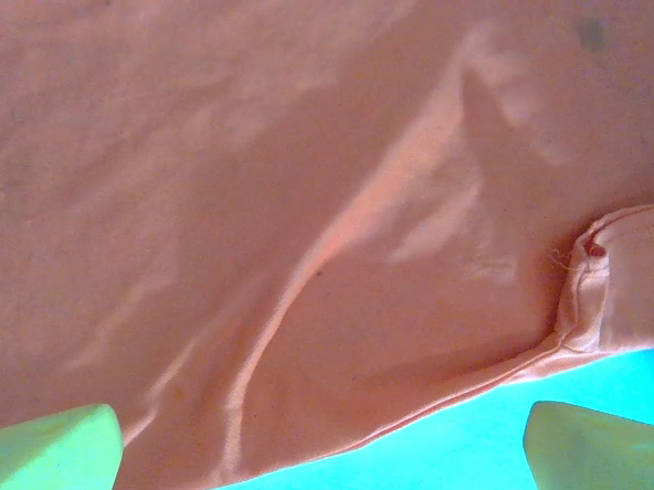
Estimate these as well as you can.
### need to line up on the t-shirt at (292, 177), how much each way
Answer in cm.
Left 1.4 cm / up 1.6 cm.

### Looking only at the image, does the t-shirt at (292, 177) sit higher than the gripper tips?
Yes.

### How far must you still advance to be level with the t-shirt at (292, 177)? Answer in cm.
15.0 cm.

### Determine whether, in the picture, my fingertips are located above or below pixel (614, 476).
Above.

